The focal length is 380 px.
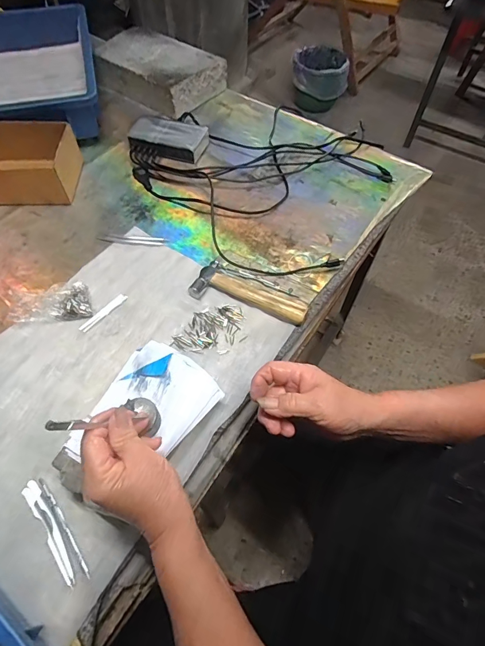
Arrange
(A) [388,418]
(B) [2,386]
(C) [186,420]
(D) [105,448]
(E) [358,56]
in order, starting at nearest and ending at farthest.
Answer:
(D) [105,448] < (A) [388,418] < (C) [186,420] < (B) [2,386] < (E) [358,56]

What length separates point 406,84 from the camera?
66.18 inches

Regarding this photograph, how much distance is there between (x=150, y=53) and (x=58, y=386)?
65.9 cm

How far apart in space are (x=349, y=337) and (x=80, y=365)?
804 millimetres

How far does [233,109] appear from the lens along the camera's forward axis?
2.462 ft

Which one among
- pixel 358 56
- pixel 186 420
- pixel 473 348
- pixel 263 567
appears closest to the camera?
pixel 186 420

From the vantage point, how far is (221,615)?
266mm

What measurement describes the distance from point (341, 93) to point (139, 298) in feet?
4.659

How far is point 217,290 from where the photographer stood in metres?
0.526

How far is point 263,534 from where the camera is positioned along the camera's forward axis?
0.836 m

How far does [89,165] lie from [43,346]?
352mm

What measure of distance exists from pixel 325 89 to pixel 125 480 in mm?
1658

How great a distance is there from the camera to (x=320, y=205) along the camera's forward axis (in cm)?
61.2

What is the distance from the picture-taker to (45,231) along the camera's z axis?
57.8 cm

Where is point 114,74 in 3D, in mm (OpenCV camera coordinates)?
(-247, -480, 739)

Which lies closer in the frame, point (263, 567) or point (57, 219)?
point (57, 219)

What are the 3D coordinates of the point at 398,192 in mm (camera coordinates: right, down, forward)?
(253, -212, 621)

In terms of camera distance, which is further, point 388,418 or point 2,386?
point 2,386

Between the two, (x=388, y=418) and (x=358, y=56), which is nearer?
(x=388, y=418)

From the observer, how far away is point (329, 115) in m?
1.633

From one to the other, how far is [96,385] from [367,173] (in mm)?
538

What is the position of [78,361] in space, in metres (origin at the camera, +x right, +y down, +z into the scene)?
(-0.200, 0.047, 0.468)

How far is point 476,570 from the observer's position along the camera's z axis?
0.213m
